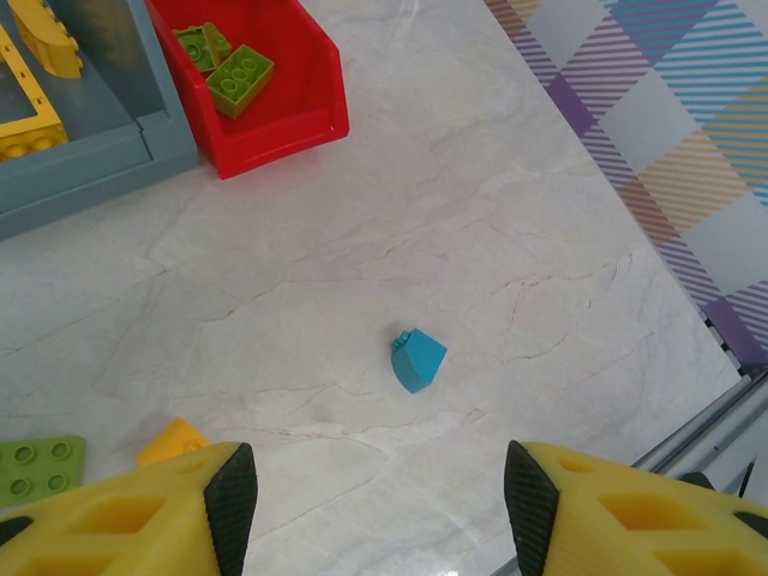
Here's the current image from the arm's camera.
If the robot picked up the grey bin at 121,113, it would carry it to the green lego at 244,75 by moving it to the right in the frame.
The photo shows the green lego at 244,75, relative to the yellow lego at 46,36, on the right.
Which way the yellow lego at 46,36 moves to reach the blue lego at 417,353, left or right in the image: right.
The way the blue lego at 417,353 must go, vertically in the frame, to land at the green lego at 244,75 is up.
Along the image's vertical axis, the blue lego at 417,353 is displaced from the grey bin at 121,113 in this direction: down.
The yellow lego at 46,36 is the target; the vertical direction the blue lego at 417,353 needs to travel in the image is up.
